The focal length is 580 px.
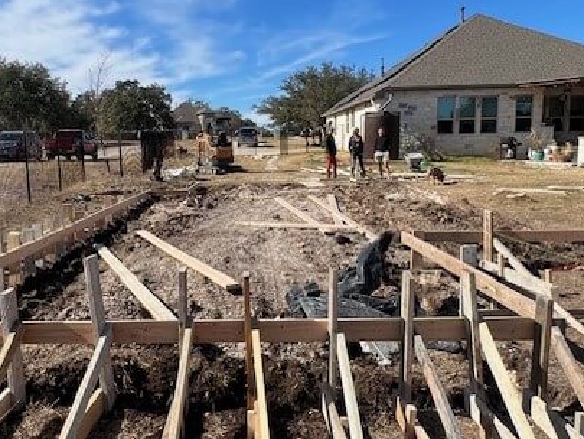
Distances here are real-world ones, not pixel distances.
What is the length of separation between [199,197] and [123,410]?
1150 cm

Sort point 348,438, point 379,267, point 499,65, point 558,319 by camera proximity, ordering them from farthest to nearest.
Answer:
point 499,65 > point 379,267 > point 558,319 > point 348,438

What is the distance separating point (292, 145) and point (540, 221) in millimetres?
47489

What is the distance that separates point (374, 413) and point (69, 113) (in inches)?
2178

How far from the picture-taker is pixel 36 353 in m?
4.59

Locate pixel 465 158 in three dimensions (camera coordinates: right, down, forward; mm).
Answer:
(8056, -2878, 28082)

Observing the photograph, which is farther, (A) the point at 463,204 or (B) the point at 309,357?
(A) the point at 463,204

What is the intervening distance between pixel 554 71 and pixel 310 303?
90.7 feet

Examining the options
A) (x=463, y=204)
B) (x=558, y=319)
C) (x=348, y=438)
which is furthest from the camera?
(x=463, y=204)

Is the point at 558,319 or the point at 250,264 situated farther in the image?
the point at 250,264

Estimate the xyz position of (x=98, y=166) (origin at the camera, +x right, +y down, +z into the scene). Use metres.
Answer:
(-9.08, -2.47, 26.28)

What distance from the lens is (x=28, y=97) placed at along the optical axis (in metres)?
49.9

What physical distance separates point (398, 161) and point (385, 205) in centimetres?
1464

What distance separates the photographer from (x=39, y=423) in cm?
367

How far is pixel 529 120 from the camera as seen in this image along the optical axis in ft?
94.7

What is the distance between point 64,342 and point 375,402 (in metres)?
2.20

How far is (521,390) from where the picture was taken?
13.7 feet

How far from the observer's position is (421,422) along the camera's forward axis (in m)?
3.98

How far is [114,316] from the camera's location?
5.65m

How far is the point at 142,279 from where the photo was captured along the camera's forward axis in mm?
6765

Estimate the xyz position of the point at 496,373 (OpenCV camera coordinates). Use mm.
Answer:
(1267, 960, 3742)

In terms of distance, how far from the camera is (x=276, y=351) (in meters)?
4.70

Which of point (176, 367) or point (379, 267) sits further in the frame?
point (379, 267)
